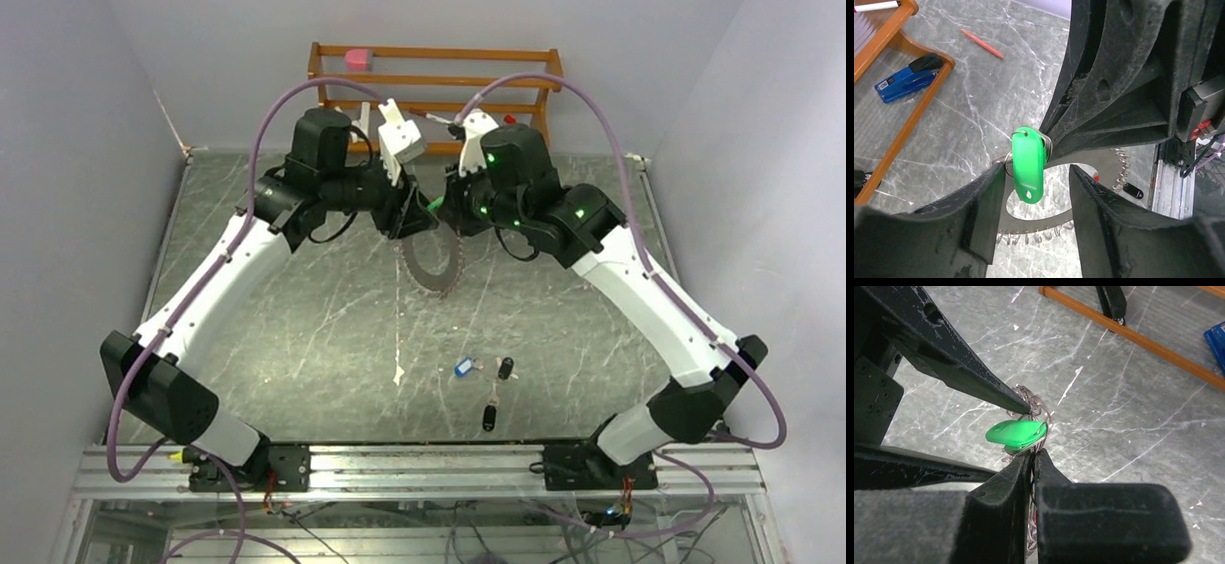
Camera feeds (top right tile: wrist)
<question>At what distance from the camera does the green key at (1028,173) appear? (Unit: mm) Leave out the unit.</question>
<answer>137</answer>
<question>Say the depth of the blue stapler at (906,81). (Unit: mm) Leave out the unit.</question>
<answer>484</answer>
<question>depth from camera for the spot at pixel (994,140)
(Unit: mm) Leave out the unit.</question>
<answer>497</answer>
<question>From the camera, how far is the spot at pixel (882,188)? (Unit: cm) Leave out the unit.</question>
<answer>43.5</answer>
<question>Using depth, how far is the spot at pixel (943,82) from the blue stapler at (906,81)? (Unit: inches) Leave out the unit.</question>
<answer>3.1</answer>
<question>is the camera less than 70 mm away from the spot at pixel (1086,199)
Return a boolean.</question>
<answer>false</answer>
